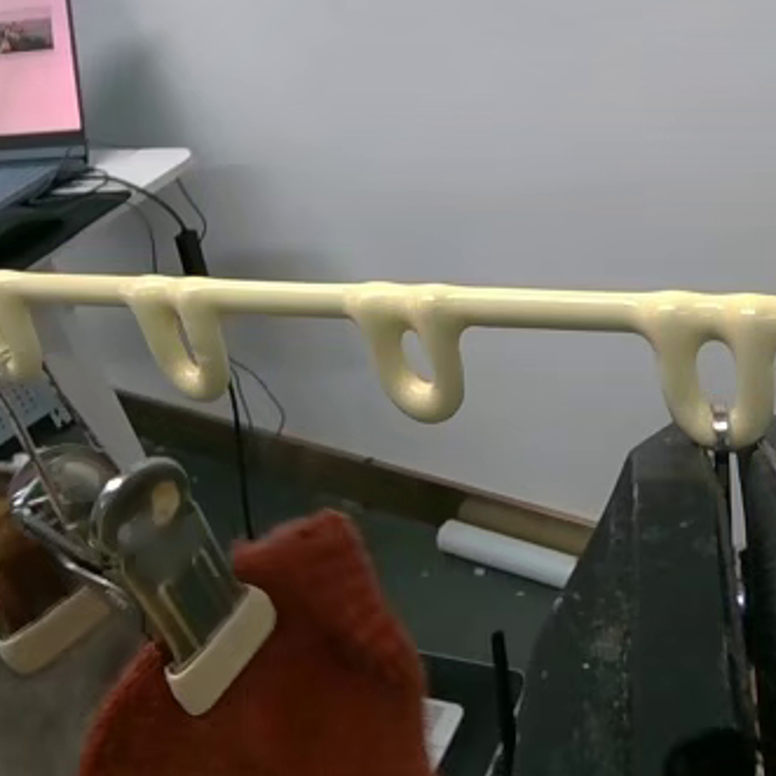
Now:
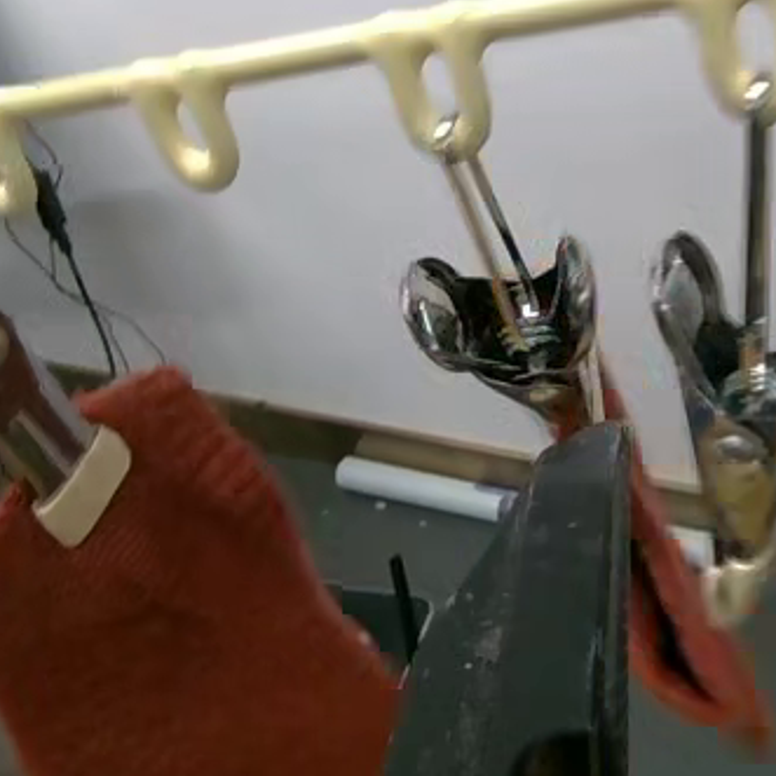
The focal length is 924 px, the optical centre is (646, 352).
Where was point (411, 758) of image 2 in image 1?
on the gripper
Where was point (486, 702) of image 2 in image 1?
on the gripper
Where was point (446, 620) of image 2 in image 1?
on the gripper
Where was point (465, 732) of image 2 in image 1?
on the gripper
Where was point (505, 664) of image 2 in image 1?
on the gripper
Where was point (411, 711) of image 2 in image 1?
on the gripper
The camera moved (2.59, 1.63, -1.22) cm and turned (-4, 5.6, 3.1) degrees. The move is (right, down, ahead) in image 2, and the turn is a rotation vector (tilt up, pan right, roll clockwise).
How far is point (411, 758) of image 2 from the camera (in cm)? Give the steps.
In image 1: it moves with the camera, so can't triangulate
Depth by eye ≈ 6.2 cm
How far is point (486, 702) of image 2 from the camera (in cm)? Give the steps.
In image 1: it moves with the camera, so can't triangulate
Depth by eye ≈ 6.4 cm
